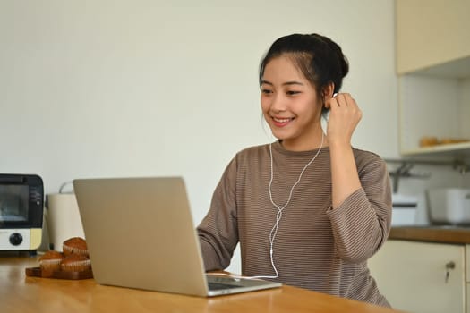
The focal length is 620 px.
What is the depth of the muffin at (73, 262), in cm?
129.0
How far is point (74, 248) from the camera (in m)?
1.380
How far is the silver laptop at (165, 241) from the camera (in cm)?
104.9
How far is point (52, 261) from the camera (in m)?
1.318
